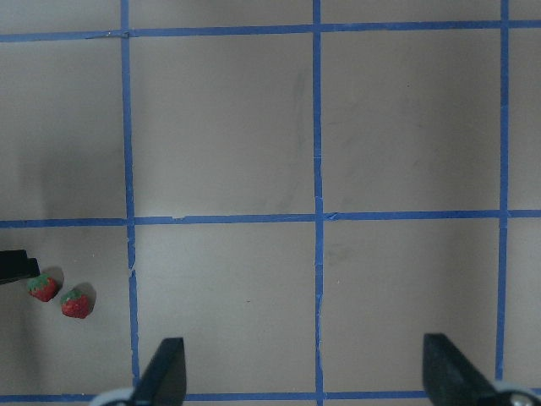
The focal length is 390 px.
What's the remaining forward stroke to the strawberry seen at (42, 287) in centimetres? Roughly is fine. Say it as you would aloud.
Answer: thirty-one centimetres
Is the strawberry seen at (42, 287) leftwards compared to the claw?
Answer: yes
